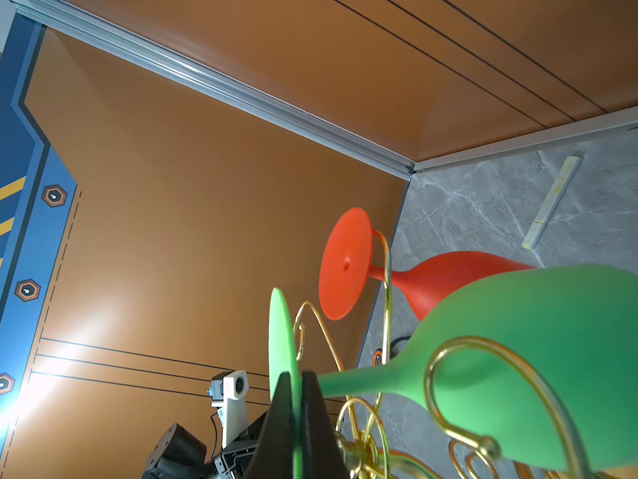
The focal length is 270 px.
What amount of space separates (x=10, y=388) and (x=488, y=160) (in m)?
1.081

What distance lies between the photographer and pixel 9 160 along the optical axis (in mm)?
497

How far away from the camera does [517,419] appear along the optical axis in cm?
10.6

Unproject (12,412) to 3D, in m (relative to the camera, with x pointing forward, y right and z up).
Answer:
(0.539, -0.666, -0.352)

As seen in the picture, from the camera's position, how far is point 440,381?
11.4cm

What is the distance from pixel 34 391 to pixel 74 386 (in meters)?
0.074

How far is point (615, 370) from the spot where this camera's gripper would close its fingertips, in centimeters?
11.4

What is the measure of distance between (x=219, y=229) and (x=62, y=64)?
0.456 m

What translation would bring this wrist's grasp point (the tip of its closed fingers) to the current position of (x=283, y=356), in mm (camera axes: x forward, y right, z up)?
(5, -5, 7)

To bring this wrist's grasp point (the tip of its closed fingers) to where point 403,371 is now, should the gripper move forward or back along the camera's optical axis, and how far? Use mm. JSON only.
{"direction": "forward", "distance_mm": 23}

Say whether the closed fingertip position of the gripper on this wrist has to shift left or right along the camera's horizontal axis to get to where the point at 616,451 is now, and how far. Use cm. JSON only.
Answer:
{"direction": "right", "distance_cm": 11.1}

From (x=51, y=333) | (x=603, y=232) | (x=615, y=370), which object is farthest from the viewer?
(x=51, y=333)

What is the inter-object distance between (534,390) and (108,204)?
0.729 m

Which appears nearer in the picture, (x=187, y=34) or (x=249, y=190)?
(x=187, y=34)

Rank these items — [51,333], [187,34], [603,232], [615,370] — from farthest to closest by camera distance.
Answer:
1. [51,333]
2. [187,34]
3. [603,232]
4. [615,370]

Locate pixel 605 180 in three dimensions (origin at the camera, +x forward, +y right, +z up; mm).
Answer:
(367, 358, 70)

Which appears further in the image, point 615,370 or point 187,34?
point 187,34

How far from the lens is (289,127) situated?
2.206 feet

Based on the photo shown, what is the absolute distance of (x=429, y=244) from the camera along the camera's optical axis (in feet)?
2.010

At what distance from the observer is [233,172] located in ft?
2.123

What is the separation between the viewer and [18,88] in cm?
49.2

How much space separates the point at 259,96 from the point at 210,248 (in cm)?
36.6

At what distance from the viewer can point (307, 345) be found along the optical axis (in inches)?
29.43

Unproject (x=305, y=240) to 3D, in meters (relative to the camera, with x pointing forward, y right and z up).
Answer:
(0.724, -0.041, -0.003)

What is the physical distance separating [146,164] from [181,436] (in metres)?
0.514

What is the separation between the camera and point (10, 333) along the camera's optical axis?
0.525 m

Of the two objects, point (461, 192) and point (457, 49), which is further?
point (461, 192)
